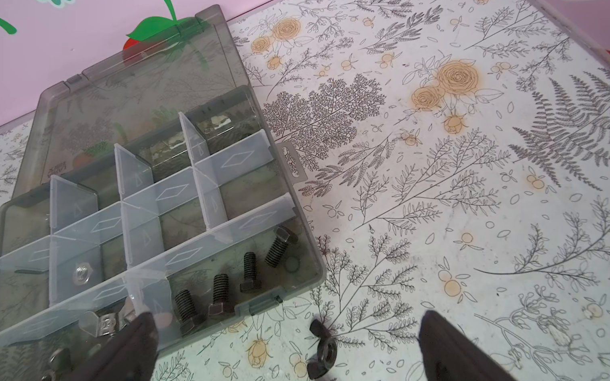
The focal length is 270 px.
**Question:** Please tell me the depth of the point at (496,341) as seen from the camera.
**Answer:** approx. 0.22m

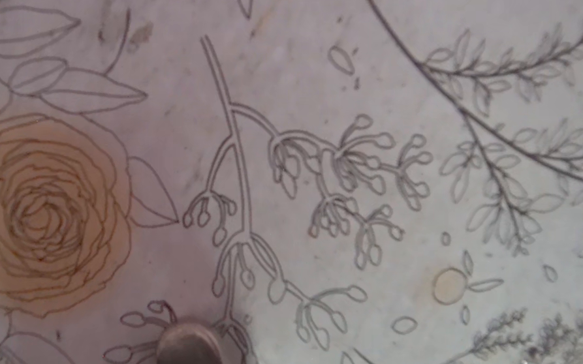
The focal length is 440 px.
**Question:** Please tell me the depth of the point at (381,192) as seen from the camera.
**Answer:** approx. 0.11m

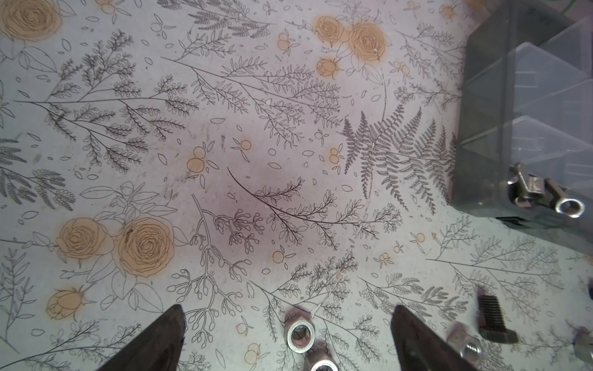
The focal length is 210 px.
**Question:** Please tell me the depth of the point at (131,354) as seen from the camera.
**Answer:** approx. 0.06m

